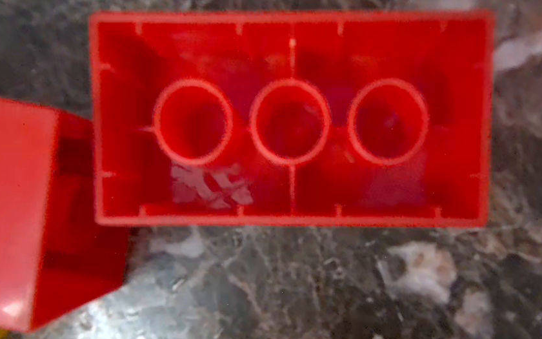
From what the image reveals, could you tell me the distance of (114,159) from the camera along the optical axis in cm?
7.6

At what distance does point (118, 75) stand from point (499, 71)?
75 mm

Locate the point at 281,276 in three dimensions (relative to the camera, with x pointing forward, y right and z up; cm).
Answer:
(9.3, 0.2, -2.2)

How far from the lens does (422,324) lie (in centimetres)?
9.0

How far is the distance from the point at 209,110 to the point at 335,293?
0.145 feet

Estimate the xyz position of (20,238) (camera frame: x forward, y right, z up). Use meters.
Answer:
(0.066, -0.037, -0.010)

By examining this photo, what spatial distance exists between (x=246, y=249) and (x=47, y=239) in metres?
0.04

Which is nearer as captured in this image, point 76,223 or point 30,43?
point 76,223

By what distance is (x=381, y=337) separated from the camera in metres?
0.09

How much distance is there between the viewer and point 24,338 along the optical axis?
3.89 inches

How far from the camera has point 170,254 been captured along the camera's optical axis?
0.10 metres

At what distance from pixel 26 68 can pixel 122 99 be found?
0.04 metres

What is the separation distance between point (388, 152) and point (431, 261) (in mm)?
25

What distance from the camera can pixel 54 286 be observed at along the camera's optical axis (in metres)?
0.07

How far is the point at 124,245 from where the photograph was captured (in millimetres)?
94

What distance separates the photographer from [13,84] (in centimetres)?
10.1

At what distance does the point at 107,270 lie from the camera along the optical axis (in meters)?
0.09

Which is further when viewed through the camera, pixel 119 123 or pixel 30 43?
pixel 30 43

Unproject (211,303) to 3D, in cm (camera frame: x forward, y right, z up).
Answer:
(9.5, -1.3, -2.8)

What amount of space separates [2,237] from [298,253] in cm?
5.3
